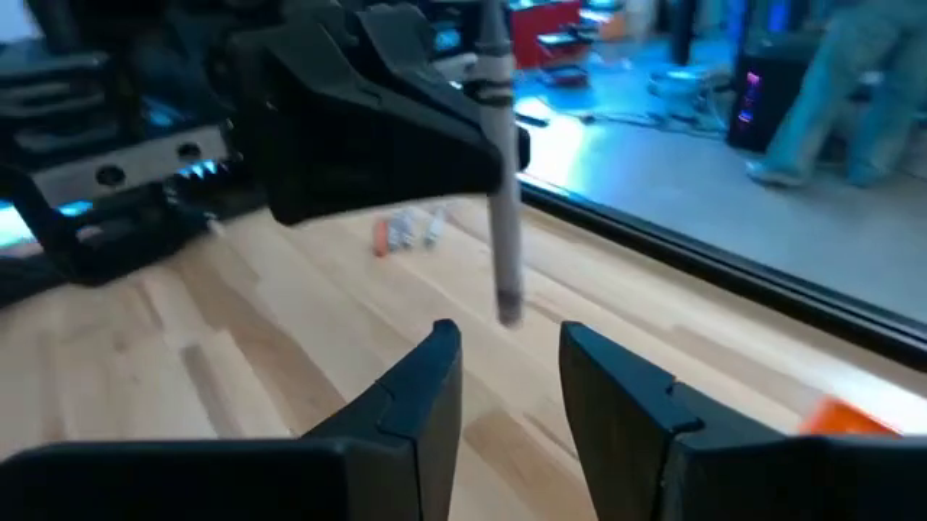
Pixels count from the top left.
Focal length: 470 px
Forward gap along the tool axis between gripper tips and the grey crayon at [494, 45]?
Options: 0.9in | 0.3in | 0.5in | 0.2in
0.9in
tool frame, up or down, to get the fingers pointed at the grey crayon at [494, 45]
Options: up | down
up
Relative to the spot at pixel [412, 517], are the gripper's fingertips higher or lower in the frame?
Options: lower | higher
higher
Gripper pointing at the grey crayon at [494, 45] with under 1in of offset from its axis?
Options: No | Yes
No
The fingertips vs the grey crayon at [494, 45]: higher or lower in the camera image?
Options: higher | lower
lower
